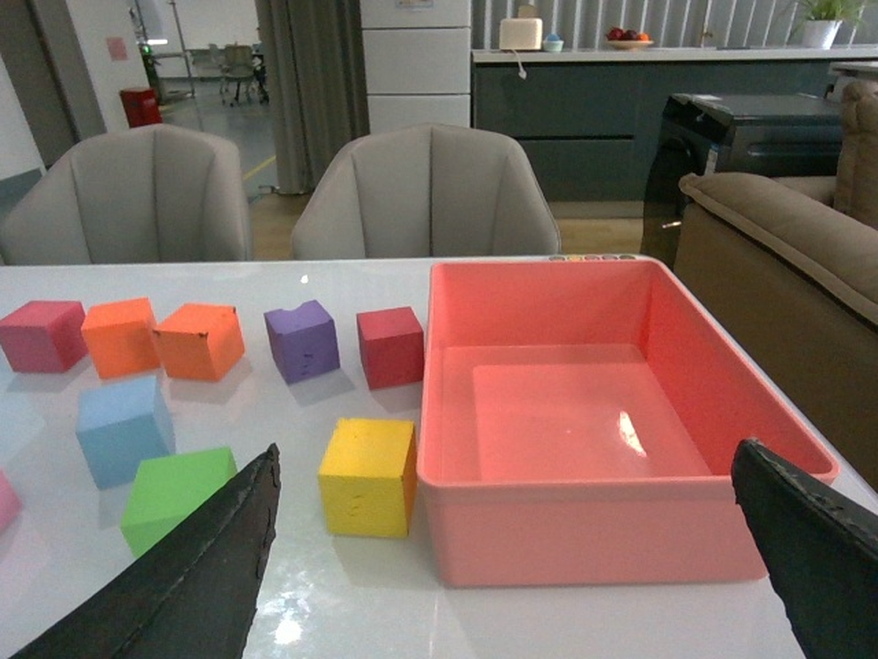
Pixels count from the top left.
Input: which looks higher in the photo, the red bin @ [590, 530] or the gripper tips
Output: The gripper tips.
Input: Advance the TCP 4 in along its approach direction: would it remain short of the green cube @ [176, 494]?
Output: Yes.
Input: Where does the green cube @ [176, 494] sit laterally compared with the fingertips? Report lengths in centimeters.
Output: 18.2 cm to the left.
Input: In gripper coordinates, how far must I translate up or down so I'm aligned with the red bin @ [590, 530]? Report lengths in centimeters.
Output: 19.6 cm down.
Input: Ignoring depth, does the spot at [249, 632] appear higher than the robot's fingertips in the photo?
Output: No.
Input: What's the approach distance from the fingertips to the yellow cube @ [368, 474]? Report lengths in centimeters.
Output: 19.9 cm.
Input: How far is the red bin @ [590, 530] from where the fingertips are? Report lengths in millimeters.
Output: 260 mm.
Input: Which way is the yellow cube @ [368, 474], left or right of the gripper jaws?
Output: Left.
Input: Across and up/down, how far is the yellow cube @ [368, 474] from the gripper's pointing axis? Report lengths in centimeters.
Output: 5.7 cm to the left / 19.8 cm down.
